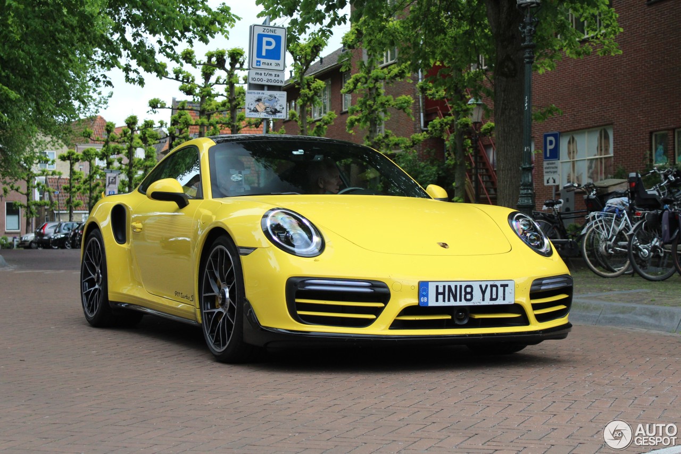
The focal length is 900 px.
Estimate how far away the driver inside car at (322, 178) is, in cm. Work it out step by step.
Opposite edges: (325, 158), (325, 194)
True size ≈ 24.2 cm
Size in the image = 194 - 158 = 36 px
Distance from the camera = focal length · true size / size in the image = 900 · 24.2 / 36 = 605.0 cm
